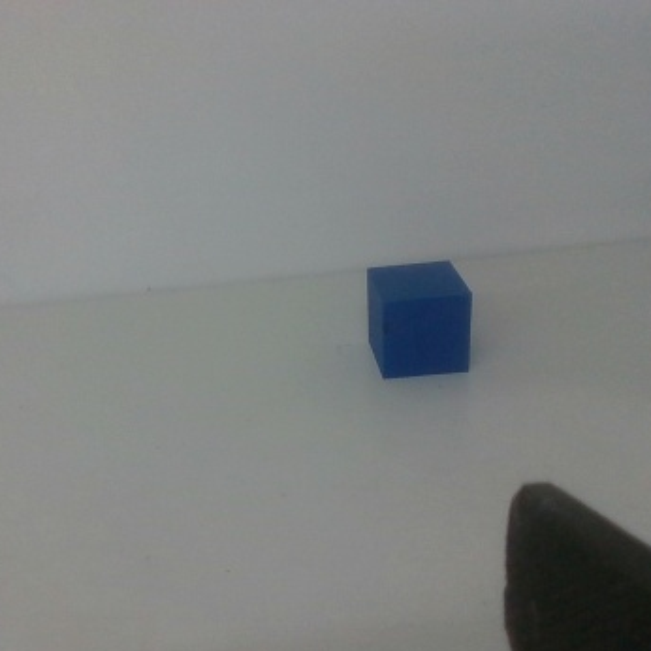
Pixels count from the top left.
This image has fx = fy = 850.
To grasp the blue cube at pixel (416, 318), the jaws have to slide right.
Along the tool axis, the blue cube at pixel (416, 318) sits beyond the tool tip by 347 mm.
